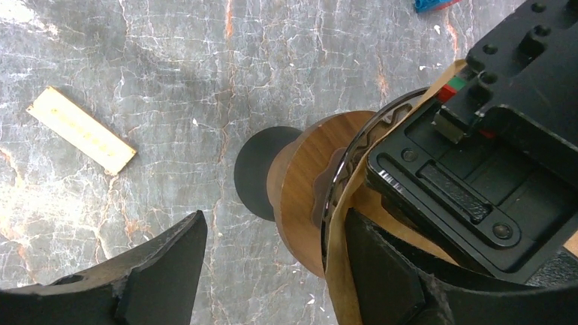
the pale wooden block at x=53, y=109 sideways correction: left 16 cm
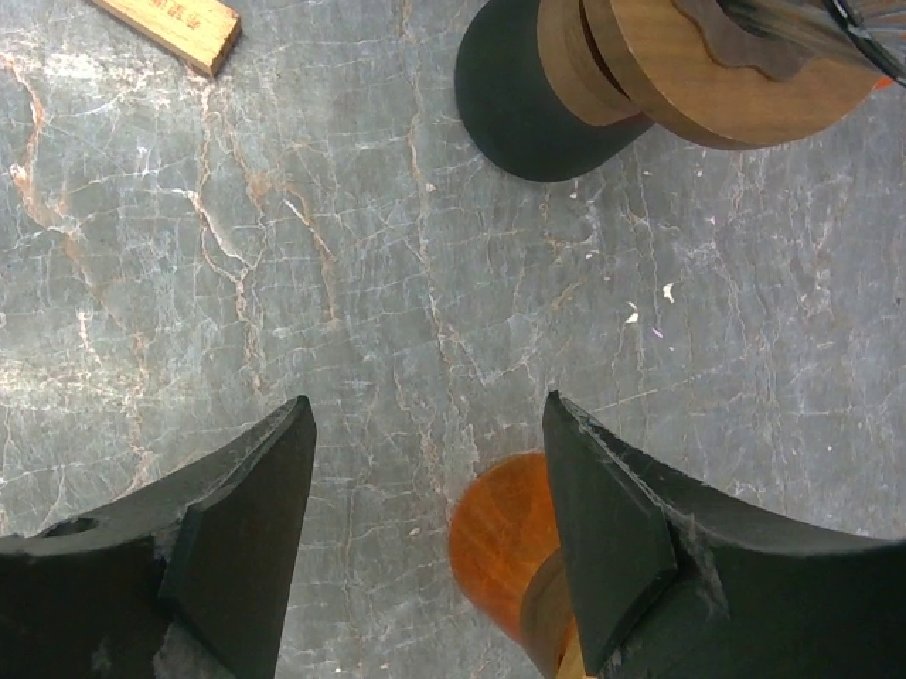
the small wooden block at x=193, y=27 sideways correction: left 9 cm
